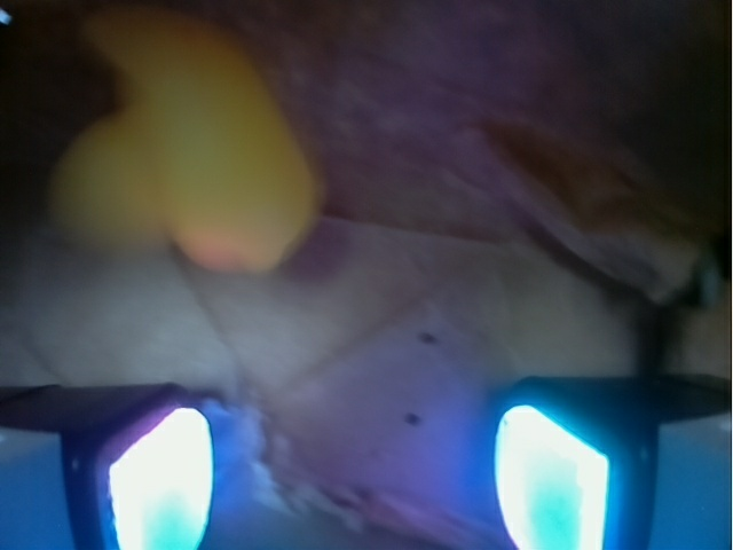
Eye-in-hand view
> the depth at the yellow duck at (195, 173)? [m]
Roughly 0.072 meters from the viewpoint.
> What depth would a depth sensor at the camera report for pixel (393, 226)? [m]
Approximately 0.078 meters.
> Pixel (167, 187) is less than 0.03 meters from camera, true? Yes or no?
no
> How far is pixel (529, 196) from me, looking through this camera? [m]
0.072 meters, roughly.
